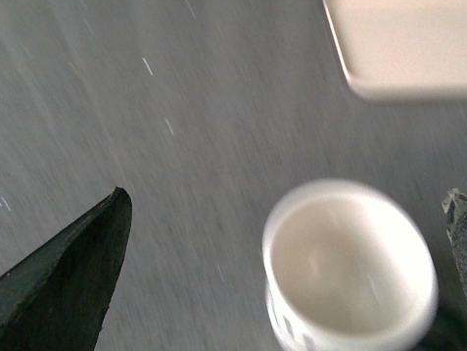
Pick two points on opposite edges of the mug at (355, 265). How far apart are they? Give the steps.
Real span ≈ 9.4 cm
Endpoints: (263, 265), (433, 265)
Span in pixels = 433 - 263 = 170 px
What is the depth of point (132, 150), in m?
0.371
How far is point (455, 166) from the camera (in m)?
0.362
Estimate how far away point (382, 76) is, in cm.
44.3
